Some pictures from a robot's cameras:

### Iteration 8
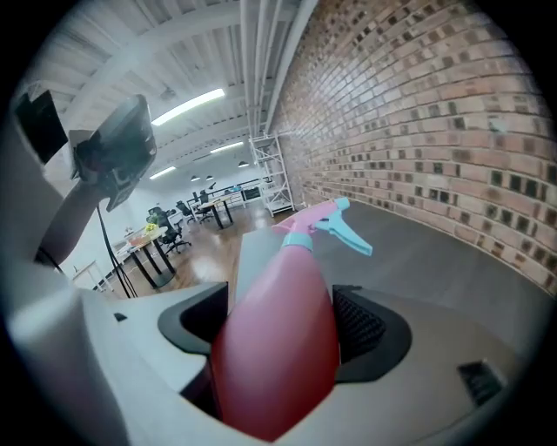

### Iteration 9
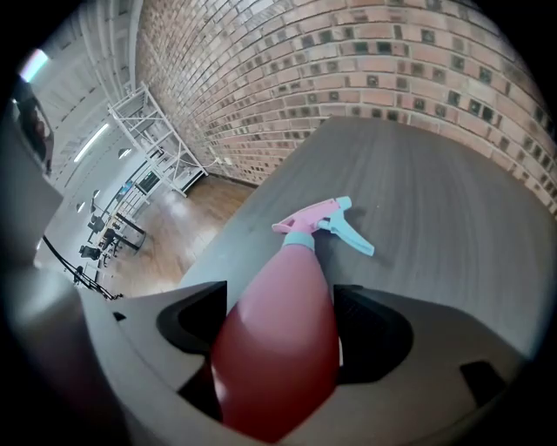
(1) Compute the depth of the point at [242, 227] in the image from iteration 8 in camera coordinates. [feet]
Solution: Approximately 10.4 ft.
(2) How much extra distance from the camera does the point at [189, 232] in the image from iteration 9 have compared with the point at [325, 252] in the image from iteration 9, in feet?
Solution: Looks like 4.3 ft.
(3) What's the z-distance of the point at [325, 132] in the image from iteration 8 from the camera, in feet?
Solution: 3.5 ft, roughly.
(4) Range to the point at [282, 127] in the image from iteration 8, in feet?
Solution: The camera is 7.4 ft from the point at [282, 127] in the image from iteration 8.
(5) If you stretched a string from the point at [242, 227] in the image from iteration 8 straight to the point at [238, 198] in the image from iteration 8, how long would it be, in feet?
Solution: Estimated: 8.8 ft.
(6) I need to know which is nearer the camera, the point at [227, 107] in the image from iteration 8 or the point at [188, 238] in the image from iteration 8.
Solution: The point at [227, 107] in the image from iteration 8.
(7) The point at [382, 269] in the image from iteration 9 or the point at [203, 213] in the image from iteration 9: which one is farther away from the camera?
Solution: The point at [203, 213] in the image from iteration 9, I'd say.
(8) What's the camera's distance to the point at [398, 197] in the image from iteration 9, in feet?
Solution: Approximately 0.5 ft.
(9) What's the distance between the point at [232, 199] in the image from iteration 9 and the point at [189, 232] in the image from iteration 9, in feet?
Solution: 2.2 ft or so.
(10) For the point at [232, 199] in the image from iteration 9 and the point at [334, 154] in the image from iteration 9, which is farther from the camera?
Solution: The farther one is the point at [232, 199] in the image from iteration 9.
